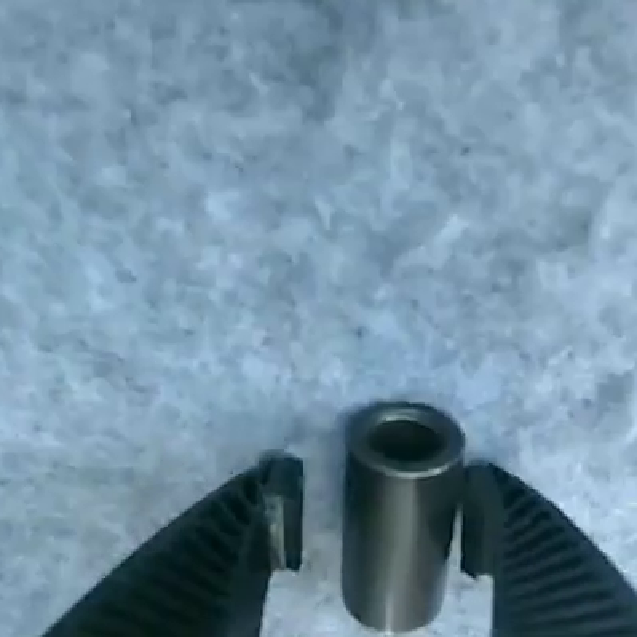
Operator: Let me know the length of the short metal sleeve near (401, 522).
Robot: 3.8 centimetres
Operator: How far away from the viewer does the short metal sleeve near (401, 522) sit?
Robot: 10.8 centimetres
Operator: Looking at the picture, what's the actual width of the short metal sleeve near (401, 522)?
Robot: 1.7 centimetres
